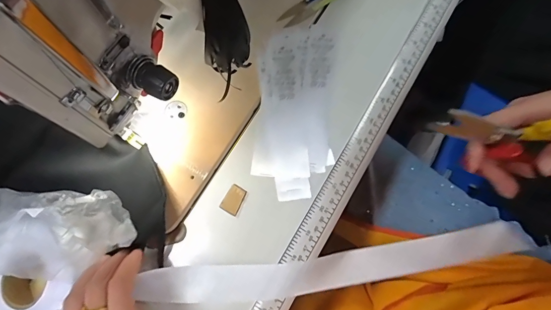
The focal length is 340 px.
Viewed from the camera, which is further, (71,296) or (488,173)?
(488,173)

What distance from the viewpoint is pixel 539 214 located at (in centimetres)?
53.7

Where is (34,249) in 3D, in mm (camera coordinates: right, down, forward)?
(-180, 70, 236)

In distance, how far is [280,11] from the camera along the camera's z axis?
1.264 feet

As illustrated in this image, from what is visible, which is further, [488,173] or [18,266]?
[488,173]

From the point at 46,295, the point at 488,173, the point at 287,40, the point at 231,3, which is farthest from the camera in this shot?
the point at 287,40

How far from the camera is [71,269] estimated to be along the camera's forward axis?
0.256 metres

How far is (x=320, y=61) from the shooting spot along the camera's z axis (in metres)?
0.360

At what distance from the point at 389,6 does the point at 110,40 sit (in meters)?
0.298

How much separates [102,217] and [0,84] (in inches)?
5.57

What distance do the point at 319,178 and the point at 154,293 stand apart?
0.574 feet

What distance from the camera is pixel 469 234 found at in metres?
0.371

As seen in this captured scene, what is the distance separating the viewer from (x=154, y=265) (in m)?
0.293

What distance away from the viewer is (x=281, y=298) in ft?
0.986

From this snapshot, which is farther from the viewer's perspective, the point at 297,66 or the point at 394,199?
the point at 394,199

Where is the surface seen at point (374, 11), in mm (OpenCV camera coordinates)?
(106, -156, 369)

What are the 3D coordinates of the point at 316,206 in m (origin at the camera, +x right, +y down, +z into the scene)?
(0.036, 0.047, 0.317)

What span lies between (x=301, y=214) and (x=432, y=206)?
9.26 inches

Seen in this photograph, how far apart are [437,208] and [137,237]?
0.376m

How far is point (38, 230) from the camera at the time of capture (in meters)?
0.241

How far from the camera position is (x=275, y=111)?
34.2 cm

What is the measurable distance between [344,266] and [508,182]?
16.3cm

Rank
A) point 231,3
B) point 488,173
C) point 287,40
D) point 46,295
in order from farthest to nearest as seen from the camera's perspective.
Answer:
point 287,40
point 488,173
point 46,295
point 231,3
